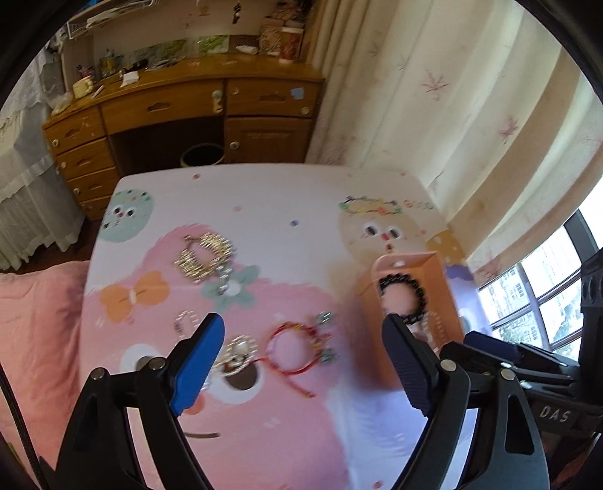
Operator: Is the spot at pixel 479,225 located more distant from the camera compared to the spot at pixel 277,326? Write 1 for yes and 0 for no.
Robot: 1
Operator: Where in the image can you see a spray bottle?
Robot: No spray bottle in view
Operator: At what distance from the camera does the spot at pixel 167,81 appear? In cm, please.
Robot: Around 50.7 centimetres
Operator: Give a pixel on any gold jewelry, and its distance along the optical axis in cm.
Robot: 206,259, 29.1 centimetres
